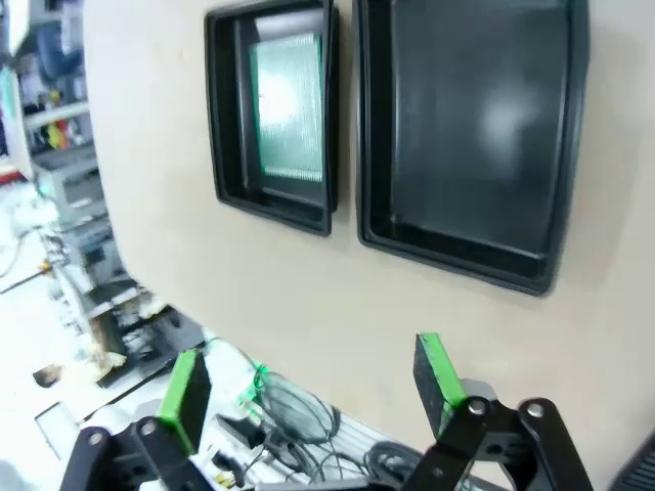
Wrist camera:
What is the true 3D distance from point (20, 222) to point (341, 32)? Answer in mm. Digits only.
2281

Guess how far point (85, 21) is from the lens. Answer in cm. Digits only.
47.4

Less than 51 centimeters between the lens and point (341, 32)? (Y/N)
Y

